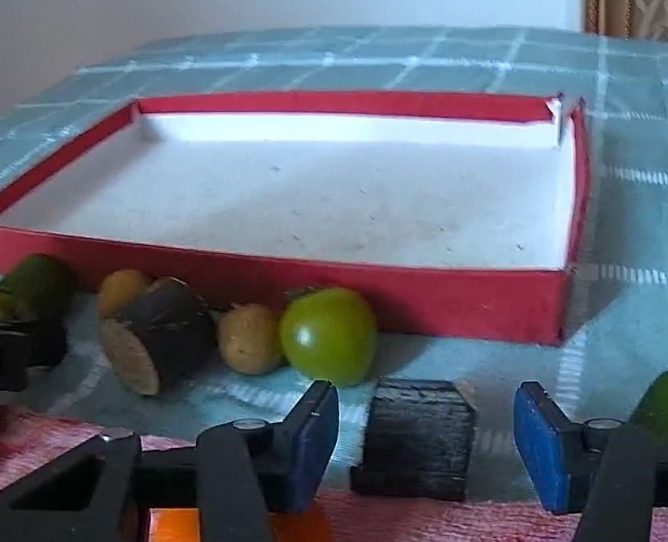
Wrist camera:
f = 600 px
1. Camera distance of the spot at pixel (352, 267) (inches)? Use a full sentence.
Relative to the camera, the spot at pixel (352, 267) sits at a depth of 8.5 inches.
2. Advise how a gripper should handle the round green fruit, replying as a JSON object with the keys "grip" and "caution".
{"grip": "close gently around its sides", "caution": "avoid squeezing hard, as it could bruise or roll away"}
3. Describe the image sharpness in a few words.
Somewhat soft and grainy
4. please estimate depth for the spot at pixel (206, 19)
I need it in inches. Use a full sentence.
Seen from the camera, the spot at pixel (206, 19) lies at a depth of 37.5 inches.
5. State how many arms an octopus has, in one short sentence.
An octopus has eight arms.
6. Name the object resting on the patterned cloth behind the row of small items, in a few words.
A shallow red and white box
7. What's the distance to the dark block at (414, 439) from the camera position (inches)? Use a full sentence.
The z-distance from the camera to the dark block at (414, 439) is 6.1 inches.
